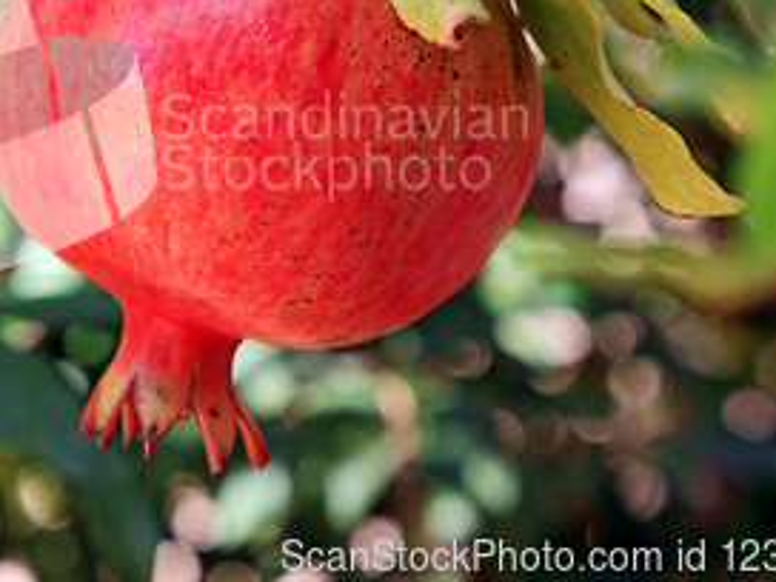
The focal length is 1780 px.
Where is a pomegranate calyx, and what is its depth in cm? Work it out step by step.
Location: (172, 389)
Edges: (112, 363), (261, 432)
Apparent size = √((261 - 112)² + (432 - 363)²) = 164 px
True size ≈ 2.7 cm
Depth = focal length · true size / apparent size = 1780 · 2.7 / 164 = 29.3 cm
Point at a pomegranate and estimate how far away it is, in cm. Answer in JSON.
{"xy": [255, 132], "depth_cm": 24.9}
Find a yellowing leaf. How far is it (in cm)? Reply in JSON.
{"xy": [603, 89], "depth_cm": 26.5}
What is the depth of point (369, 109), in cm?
25.2
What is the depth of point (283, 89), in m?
0.250
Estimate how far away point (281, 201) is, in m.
0.254
